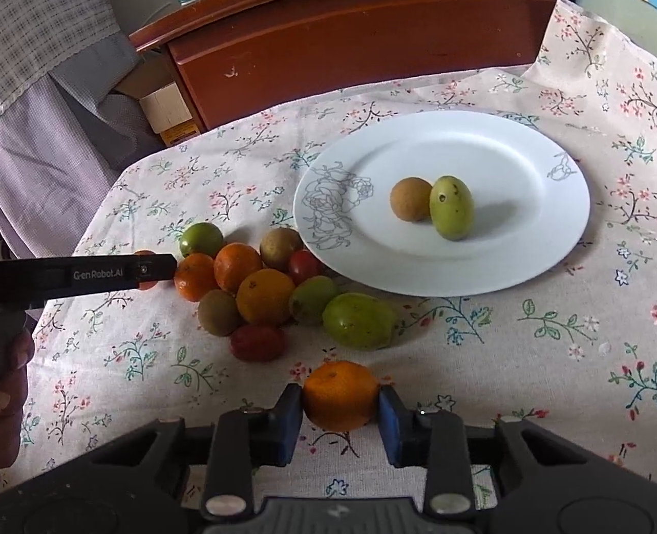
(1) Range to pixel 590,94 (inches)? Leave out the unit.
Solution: 11.5
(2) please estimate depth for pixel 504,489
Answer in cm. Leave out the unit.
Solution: 6.6
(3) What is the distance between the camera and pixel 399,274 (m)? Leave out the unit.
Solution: 0.207
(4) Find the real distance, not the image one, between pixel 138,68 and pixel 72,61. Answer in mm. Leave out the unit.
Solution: 168
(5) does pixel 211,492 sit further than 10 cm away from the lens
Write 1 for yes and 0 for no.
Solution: 0
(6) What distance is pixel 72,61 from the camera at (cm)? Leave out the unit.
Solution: 44.9
